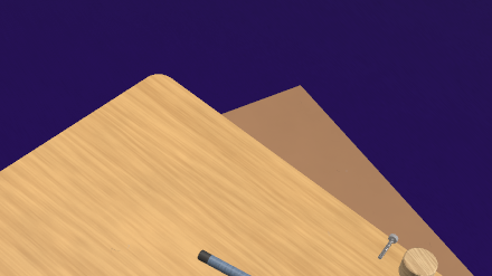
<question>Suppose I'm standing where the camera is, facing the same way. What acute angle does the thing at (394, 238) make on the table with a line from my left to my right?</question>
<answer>58 degrees.</answer>
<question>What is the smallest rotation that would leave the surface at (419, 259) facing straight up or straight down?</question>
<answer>0 degrees.</answer>
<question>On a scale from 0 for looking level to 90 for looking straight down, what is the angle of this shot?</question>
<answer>46 degrees.</answer>
